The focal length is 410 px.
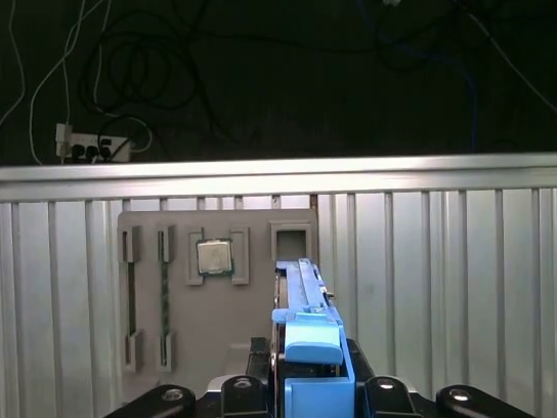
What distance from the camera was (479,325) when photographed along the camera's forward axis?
1.437 ft

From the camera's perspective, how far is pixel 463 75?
4.118 feet

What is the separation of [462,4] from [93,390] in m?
1.395

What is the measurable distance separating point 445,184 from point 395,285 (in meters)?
0.120

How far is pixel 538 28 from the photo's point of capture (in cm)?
124.9

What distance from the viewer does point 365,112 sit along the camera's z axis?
125.7 centimetres

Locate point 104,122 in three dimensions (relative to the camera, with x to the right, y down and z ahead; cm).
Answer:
(-54.0, -26.9, 125.2)

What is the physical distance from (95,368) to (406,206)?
37.7 cm

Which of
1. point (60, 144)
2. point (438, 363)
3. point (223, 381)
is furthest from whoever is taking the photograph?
point (60, 144)

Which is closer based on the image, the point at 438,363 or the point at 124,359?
the point at 124,359

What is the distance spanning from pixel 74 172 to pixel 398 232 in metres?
0.352

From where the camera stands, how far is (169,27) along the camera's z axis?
1.238 meters

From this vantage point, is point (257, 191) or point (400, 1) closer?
point (257, 191)

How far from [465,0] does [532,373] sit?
119.5 cm

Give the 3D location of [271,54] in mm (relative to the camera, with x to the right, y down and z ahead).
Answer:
(-21, -478, 1243)

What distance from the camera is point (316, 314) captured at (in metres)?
0.147

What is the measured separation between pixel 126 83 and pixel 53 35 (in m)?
0.276

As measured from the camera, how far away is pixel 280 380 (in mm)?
125

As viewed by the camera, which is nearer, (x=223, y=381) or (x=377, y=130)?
(x=223, y=381)

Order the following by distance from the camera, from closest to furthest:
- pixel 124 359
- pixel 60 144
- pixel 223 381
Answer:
1. pixel 223 381
2. pixel 124 359
3. pixel 60 144

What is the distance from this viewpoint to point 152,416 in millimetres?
95

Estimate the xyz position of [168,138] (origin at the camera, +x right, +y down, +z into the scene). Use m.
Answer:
(-0.341, -0.218, 1.253)

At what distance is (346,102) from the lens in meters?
1.254
